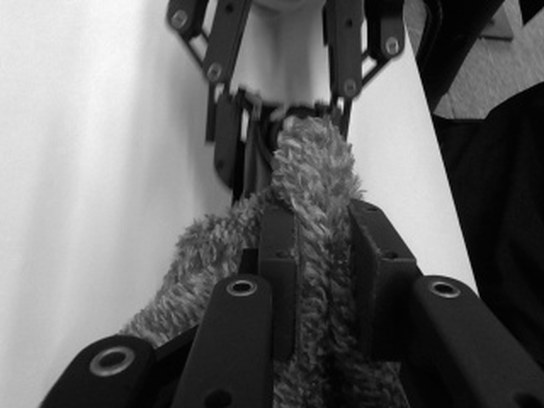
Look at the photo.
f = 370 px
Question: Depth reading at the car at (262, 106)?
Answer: It's roughly 6.1 inches from the lens.

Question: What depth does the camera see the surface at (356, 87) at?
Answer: Roughly 5.7 inches from the viewpoint.

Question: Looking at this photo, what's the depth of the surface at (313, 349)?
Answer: It's 3.3 inches away.

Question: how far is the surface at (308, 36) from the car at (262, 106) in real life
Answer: They're about 4.5 inches apart.

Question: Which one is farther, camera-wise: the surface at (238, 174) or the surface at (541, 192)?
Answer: Looks like the surface at (541, 192).

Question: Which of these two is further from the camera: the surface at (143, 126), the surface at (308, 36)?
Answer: The surface at (308, 36) sits farther back.

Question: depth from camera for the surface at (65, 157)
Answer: The depth is 7.6 inches.

